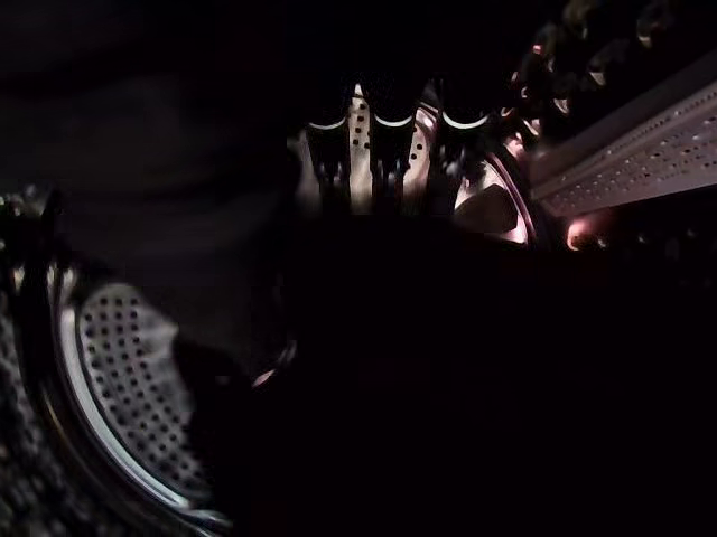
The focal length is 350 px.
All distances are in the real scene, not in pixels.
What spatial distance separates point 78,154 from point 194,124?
0.024m

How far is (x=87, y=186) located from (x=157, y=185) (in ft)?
0.043

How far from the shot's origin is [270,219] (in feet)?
0.327

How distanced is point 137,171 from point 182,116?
18 mm

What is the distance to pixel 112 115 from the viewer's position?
0.200ft

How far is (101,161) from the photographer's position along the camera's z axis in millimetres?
70

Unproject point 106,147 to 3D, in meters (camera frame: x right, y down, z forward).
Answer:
(-0.044, -0.026, 0.067)

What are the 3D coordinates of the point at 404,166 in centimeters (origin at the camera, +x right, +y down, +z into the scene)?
(2.1, -4.0, 11.9)

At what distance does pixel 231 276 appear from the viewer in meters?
0.105

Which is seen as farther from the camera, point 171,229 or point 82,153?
point 171,229

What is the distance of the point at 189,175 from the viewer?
0.077 m

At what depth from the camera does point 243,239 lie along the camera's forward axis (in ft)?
0.325

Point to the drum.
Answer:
(122, 370)

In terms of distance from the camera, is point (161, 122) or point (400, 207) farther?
point (400, 207)

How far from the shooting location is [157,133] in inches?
2.58

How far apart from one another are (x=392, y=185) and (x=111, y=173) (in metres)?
0.085

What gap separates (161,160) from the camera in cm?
7.1

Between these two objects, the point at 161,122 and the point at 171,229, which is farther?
the point at 171,229
